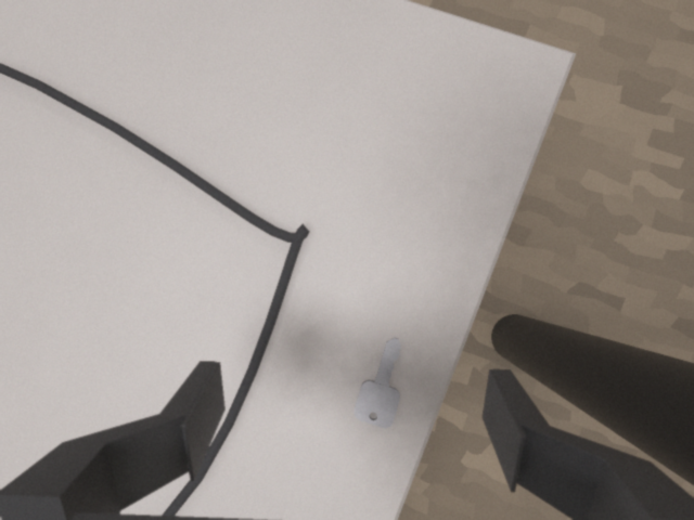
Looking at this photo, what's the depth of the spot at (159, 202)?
About 21.8 centimetres
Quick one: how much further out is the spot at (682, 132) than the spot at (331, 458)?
About 59.7 centimetres
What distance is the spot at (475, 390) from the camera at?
About 81.6 centimetres
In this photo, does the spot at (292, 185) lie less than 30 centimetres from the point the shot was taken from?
Yes
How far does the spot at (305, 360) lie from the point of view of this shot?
About 20.8 centimetres
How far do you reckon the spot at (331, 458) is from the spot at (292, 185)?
About 13.6 centimetres
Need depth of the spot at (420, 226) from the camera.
About 20.6 centimetres
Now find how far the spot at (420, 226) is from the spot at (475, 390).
About 70.0 centimetres
